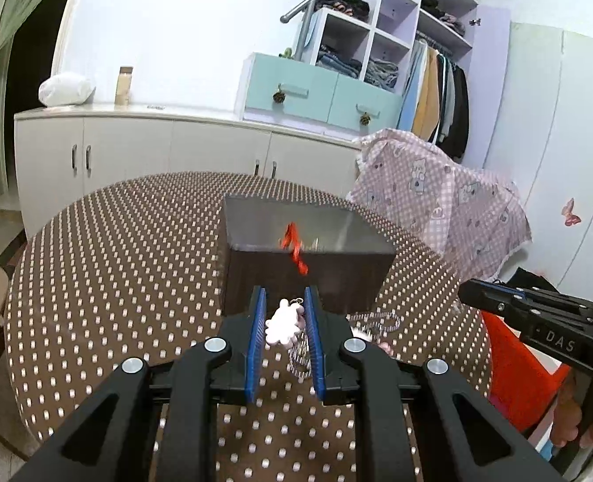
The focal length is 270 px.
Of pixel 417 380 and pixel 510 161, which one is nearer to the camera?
pixel 417 380

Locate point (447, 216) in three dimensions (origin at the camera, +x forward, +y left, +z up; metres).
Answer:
(0.788, -0.494, 0.075)

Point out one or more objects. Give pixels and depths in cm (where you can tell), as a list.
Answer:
- round table (116, 262): 21.6 cm
- pink patterned cloth (442, 200): 78.7 cm
- dark open box (305, 257): 19.2 cm
- silver chain (299, 357)

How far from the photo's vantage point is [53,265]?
178 mm

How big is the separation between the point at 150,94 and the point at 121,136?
493 millimetres

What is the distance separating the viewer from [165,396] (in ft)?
0.21

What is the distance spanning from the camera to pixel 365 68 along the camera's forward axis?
1026 millimetres

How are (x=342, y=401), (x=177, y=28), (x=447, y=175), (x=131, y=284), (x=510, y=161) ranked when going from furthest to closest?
(x=510, y=161), (x=177, y=28), (x=447, y=175), (x=131, y=284), (x=342, y=401)

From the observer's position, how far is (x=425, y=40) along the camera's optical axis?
45.43 inches

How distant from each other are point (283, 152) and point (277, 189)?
0.57 m

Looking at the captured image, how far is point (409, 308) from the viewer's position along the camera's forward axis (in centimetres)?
26.9

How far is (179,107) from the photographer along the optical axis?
1128mm

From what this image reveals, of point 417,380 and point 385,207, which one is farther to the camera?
point 385,207

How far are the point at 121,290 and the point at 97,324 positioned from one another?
43 mm

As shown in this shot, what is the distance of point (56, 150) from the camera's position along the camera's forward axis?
70.5 centimetres

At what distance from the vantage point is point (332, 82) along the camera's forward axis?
1.02m

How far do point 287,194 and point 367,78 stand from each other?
3.195ft

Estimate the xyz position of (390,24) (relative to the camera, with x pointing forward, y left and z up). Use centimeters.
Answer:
(109.0, -54.4, 119.5)
